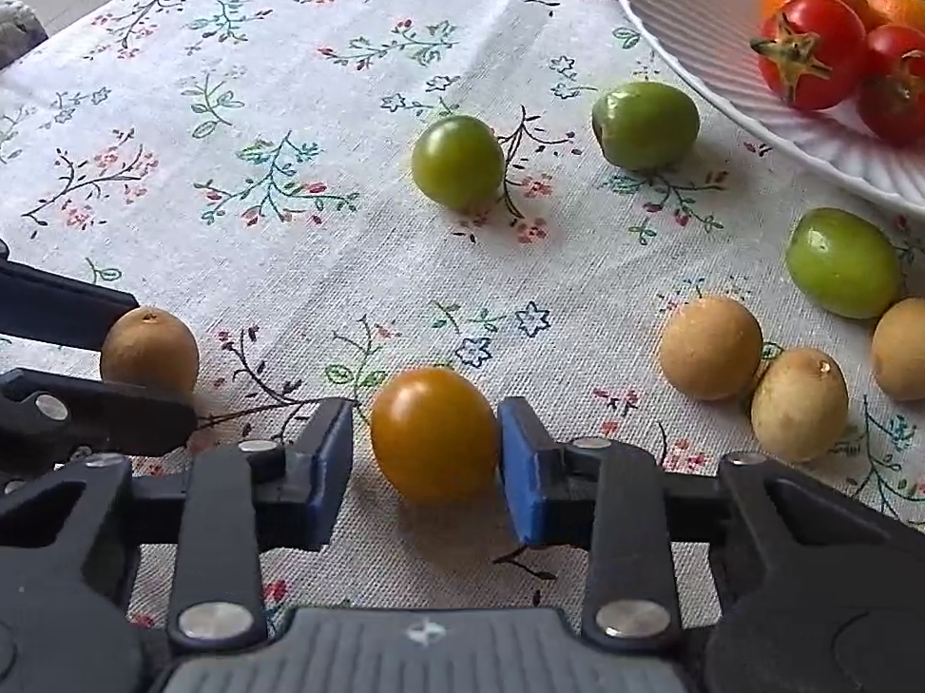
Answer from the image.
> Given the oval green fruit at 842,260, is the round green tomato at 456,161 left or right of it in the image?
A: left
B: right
A
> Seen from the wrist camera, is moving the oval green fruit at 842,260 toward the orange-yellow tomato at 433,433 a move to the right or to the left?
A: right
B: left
B
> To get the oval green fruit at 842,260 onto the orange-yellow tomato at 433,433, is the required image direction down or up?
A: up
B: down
B
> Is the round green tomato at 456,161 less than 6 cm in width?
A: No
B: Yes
B
